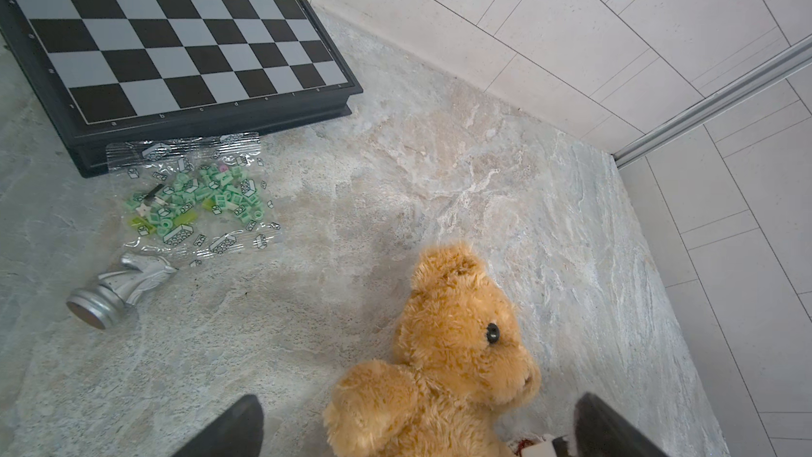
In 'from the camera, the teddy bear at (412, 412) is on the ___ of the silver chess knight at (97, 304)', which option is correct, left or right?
Right.

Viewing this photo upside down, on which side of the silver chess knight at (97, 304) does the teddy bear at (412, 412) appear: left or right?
Left.

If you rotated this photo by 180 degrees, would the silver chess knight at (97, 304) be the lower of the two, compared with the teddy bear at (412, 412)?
Yes.

